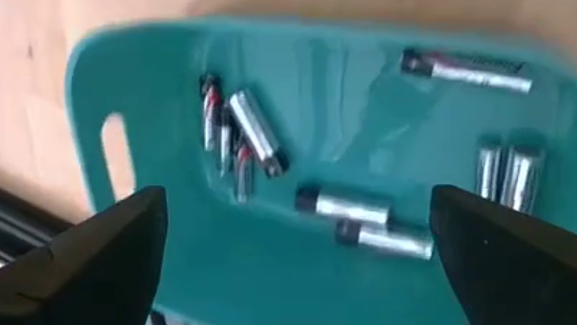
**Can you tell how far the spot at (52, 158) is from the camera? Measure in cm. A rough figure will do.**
34 cm

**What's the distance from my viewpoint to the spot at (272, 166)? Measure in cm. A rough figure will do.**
25 cm

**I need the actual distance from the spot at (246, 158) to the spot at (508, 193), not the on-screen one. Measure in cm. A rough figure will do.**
13 cm

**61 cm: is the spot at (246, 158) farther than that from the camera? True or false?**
False

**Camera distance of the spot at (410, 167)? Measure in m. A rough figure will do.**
0.23 m

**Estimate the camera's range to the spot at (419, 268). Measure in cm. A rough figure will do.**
25 cm

